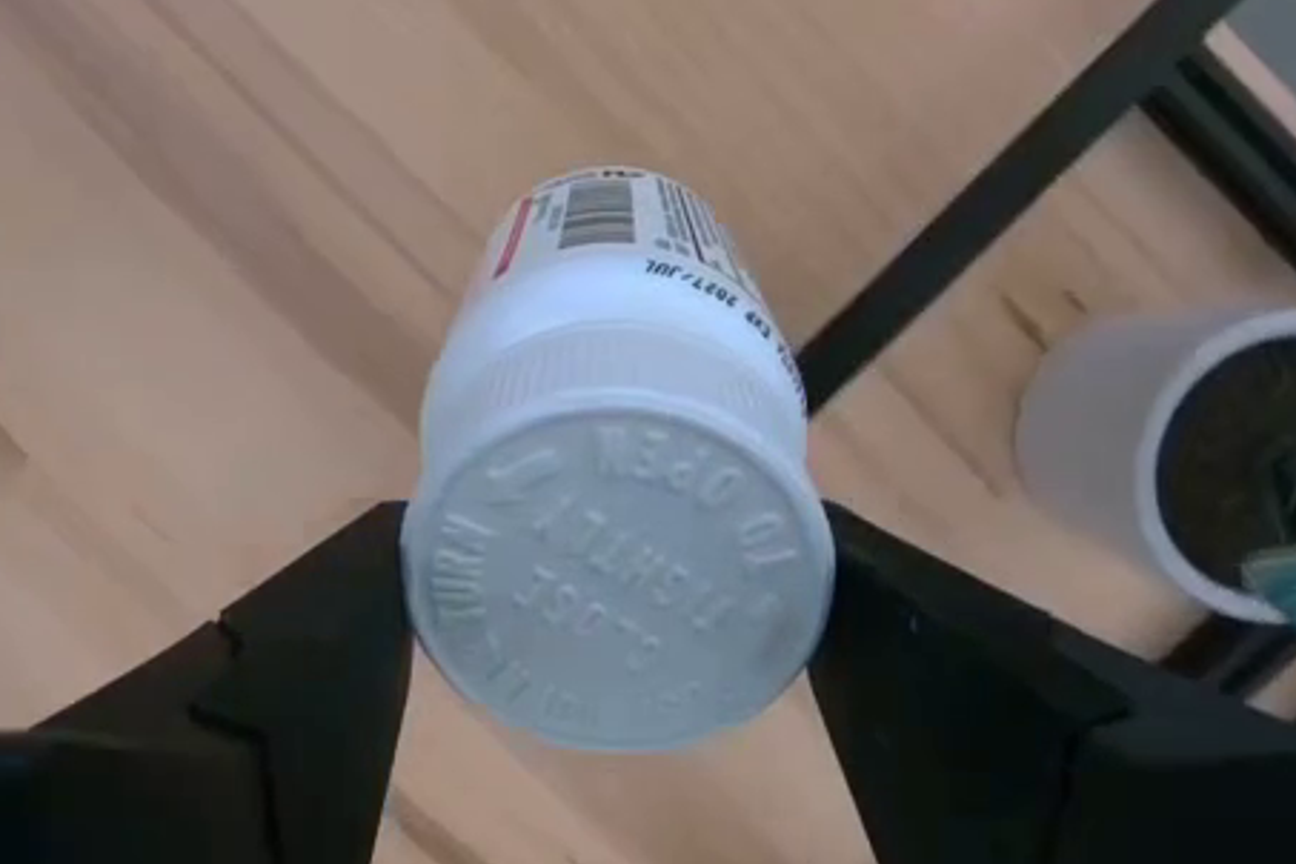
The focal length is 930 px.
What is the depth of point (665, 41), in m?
0.202
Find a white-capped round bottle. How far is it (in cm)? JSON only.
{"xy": [619, 530], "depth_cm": 8.8}
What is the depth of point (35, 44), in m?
0.351
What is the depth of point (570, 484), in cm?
8.6
